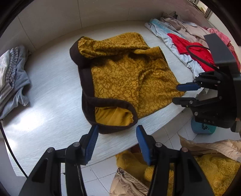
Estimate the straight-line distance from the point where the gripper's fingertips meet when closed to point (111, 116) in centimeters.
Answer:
2.6

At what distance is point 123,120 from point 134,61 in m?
0.126

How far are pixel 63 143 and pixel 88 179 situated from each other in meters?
0.891

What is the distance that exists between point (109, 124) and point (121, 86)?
70mm

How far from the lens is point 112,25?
0.247 meters

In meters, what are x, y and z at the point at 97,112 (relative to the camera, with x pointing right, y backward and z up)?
(-0.033, -0.152, -0.015)

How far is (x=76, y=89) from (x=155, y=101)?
5.98 inches

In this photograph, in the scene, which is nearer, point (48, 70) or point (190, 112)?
point (48, 70)

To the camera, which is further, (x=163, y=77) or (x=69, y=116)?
(x=163, y=77)

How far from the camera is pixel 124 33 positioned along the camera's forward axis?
0.200 metres

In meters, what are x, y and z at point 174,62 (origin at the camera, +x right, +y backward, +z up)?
(0.165, -0.214, 0.117)

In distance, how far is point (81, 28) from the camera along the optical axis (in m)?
0.233

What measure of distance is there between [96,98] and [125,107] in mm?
47

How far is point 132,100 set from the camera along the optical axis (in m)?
0.150

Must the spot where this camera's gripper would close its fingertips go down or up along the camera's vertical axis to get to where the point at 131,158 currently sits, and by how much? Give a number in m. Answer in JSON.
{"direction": "down", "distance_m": 0.278}

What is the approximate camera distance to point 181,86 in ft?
0.548

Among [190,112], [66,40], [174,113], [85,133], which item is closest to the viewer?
[85,133]

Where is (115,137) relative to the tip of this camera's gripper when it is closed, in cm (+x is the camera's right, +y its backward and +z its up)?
(-0.3, -1.4, -2.1)

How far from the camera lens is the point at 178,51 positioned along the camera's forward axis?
220 mm

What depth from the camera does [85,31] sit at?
227 millimetres

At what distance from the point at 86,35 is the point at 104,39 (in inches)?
2.57

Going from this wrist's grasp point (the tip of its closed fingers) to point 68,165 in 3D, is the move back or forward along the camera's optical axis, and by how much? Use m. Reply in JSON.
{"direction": "back", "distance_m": 0.081}

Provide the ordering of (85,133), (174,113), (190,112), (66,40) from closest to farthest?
(85,133) < (174,113) < (66,40) < (190,112)

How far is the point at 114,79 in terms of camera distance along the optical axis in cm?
17.0

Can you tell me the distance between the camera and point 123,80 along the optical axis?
17.1cm

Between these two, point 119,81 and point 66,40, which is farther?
point 66,40

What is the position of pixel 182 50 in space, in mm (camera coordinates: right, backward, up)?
(210, -208, 169)
